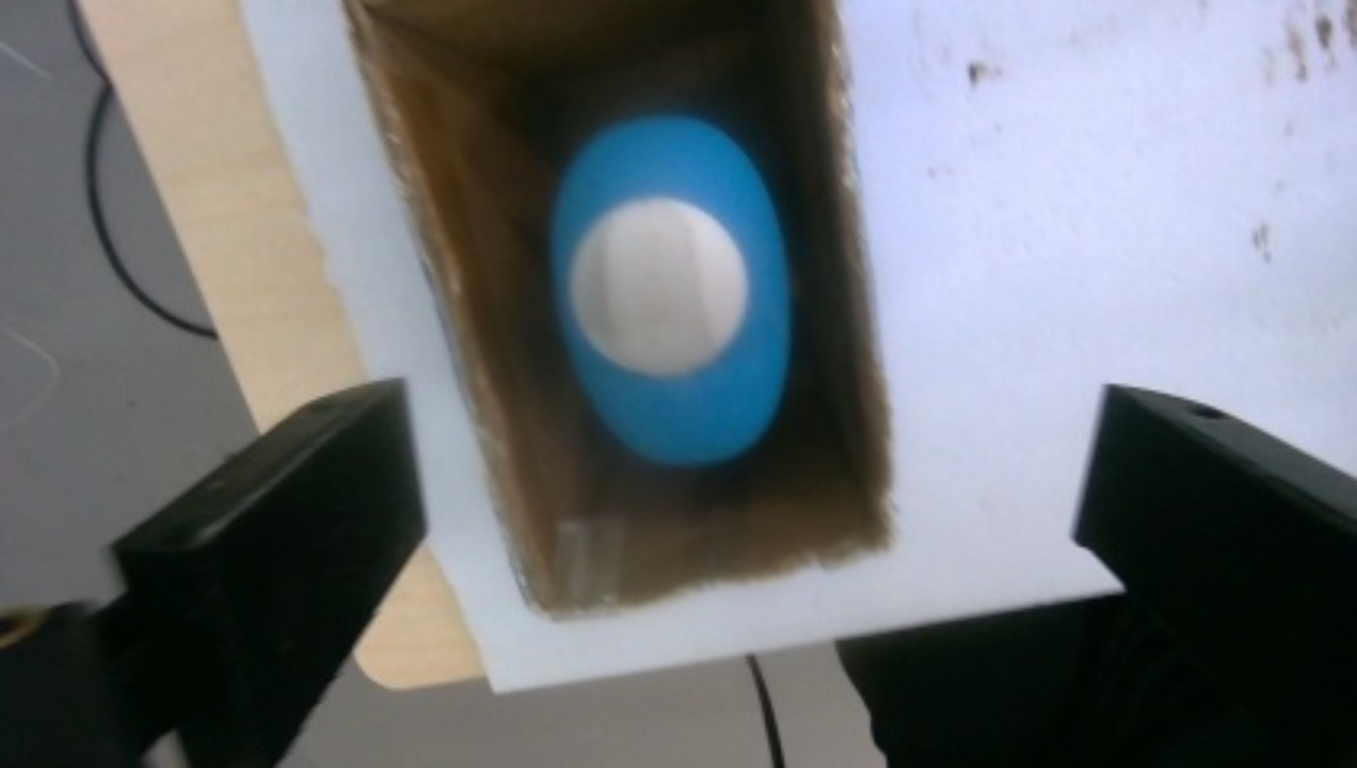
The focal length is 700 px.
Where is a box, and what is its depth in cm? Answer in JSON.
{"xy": [500, 78], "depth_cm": 23.2}
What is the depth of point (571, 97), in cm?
29.9
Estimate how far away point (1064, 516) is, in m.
0.336
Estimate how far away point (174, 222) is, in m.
0.347
